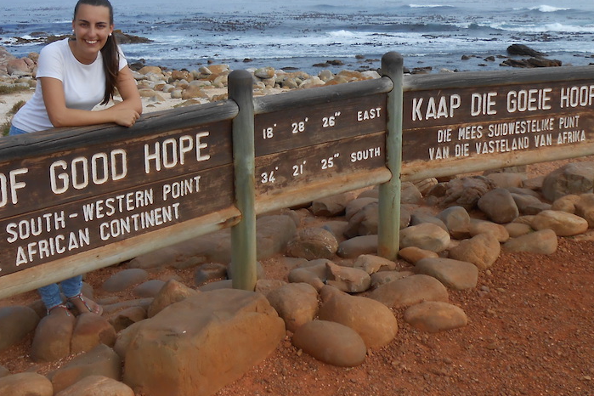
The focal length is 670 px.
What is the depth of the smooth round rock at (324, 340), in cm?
327.5
